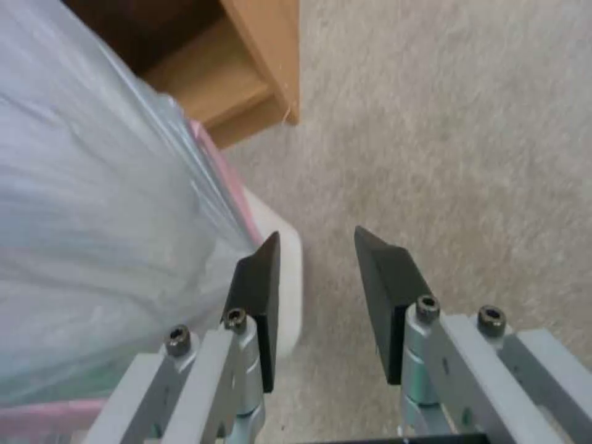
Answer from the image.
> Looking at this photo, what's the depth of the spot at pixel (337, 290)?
approx. 37.2 centimetres
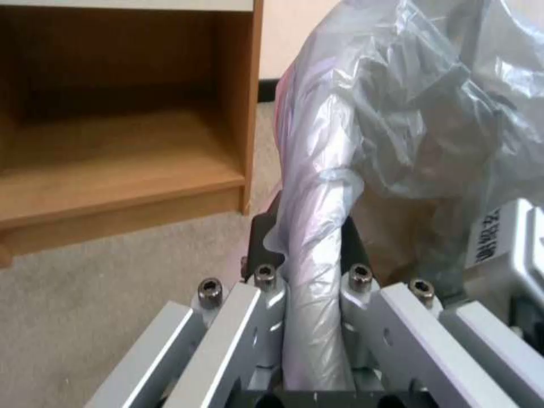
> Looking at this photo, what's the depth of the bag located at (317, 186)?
approx. 10.4 centimetres
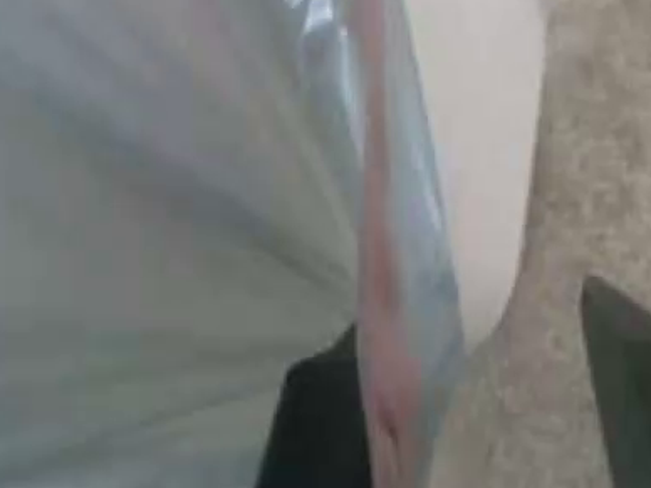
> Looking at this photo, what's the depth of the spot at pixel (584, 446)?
approx. 30.6 centimetres
